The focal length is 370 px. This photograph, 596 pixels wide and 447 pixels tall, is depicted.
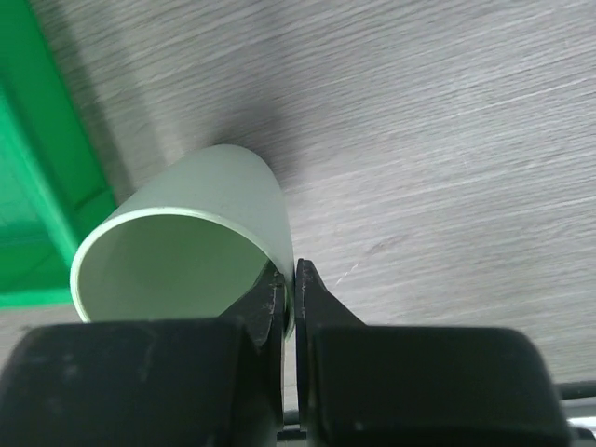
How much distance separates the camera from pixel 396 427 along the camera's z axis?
0.094 ft

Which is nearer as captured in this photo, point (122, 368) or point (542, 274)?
point (122, 368)

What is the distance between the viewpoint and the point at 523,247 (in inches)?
8.95

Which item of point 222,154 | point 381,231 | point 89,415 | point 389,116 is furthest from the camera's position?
point 381,231

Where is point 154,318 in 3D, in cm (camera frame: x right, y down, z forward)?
(-6.0, 3.9, 15.0)

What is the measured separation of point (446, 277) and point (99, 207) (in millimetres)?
226

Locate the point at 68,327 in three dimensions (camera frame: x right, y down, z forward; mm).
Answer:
(-22, 10, 34)

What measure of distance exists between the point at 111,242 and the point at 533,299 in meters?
0.256

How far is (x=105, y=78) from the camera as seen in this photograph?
208 mm

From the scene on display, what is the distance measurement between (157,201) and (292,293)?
0.050 meters

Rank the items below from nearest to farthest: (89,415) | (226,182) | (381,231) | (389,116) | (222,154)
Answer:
(89,415) → (226,182) → (222,154) → (389,116) → (381,231)

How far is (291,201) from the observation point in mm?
231

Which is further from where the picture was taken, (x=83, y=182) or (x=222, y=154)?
(x=83, y=182)

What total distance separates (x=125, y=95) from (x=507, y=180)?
228 mm

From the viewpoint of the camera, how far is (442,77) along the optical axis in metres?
0.190

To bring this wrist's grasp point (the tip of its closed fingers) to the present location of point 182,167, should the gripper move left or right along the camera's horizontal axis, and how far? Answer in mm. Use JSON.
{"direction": "left", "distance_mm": 44}

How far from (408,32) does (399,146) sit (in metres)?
0.059

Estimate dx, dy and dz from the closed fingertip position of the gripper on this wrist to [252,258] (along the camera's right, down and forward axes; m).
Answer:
(-0.020, 0.000, 0.032)

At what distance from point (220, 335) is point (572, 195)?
9.55 inches

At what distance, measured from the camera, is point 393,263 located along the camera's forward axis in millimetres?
243

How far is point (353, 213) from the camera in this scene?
0.757 ft

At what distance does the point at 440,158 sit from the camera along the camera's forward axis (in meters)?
0.209

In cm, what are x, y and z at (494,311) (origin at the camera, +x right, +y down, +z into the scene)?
(13.5, 6.1, 25.1)

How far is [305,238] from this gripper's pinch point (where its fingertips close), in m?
0.093

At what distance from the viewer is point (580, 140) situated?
196 mm

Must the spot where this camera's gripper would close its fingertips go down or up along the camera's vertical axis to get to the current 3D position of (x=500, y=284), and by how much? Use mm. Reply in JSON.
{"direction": "down", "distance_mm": 23}
